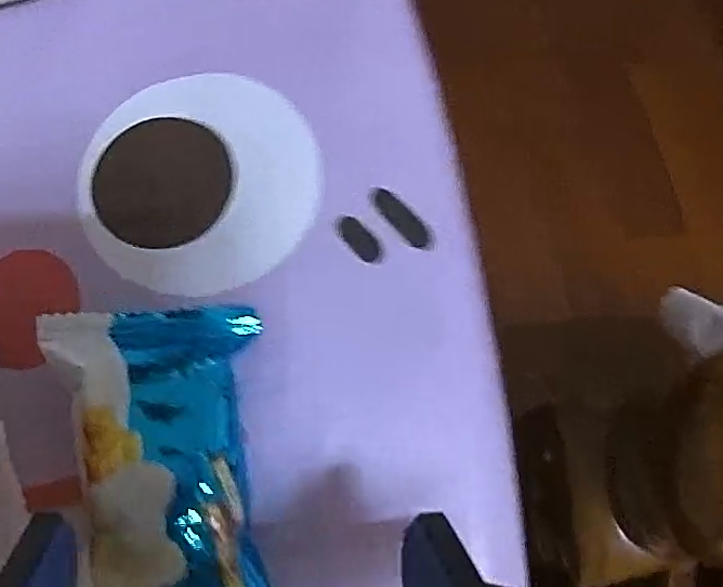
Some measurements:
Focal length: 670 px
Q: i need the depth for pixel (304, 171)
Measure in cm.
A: I'd estimate 17.7cm.
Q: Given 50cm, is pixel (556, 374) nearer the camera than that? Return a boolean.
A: false
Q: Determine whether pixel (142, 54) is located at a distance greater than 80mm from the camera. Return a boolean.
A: true
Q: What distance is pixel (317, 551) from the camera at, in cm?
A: The camera is 15.0cm from pixel (317, 551).
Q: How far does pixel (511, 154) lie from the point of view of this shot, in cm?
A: Maybe 95.2cm.
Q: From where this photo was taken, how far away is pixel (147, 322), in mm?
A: Close to 144mm.
